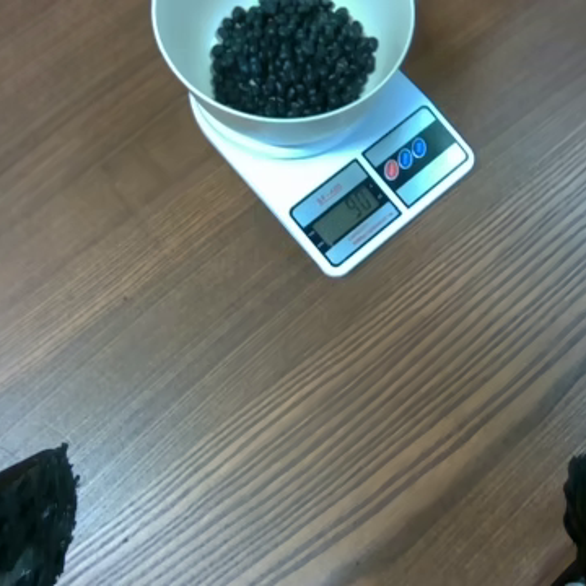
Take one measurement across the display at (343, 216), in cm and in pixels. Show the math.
Actual size ≈ 5.2 cm
Edge pixels: (320, 237), (372, 193)
Apparent size = √((372 - 320)² + (237 - 193)²) = 68 px
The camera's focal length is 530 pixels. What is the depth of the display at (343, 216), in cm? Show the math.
Distance = focal length × actual size / apparent size = 530 × 5.2 / 68 = 40.5 cm
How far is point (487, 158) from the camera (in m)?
0.43
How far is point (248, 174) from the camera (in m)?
0.39
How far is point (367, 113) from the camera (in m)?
0.38
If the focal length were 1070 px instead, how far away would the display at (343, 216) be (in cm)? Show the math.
Distance = focal length × actual size / apparent size = 1070 × 5.2 / 68 = 81.8 cm
